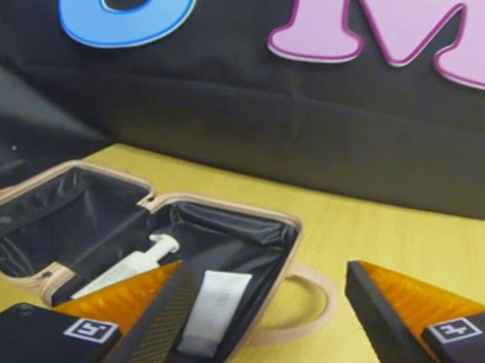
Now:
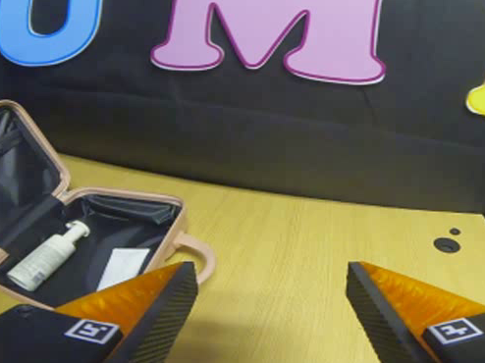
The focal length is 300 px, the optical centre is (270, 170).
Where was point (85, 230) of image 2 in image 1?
[173, 245]
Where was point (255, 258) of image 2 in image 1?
hidden
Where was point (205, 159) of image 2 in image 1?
[315, 165]
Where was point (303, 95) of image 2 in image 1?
[448, 101]
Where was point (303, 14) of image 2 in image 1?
[459, 7]
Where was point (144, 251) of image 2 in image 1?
[246, 277]
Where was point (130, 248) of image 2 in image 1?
[227, 271]
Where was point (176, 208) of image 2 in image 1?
[289, 228]
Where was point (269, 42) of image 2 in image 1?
[420, 36]
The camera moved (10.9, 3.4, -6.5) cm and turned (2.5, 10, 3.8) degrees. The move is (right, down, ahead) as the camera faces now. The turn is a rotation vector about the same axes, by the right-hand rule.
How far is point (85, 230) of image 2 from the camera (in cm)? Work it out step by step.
Same point in image 1: (173, 245)
Lens distortion: too large to triangulate
Estimated depth ≈ 40.7 cm
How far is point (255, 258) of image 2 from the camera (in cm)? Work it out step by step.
Same point in image 1: hidden, so can't triangulate
Estimated depth ≈ 43.1 cm
